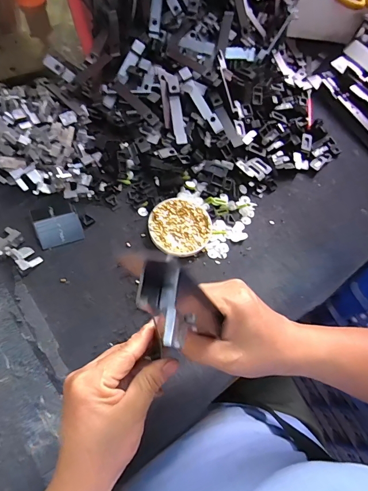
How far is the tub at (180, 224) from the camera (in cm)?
42.1
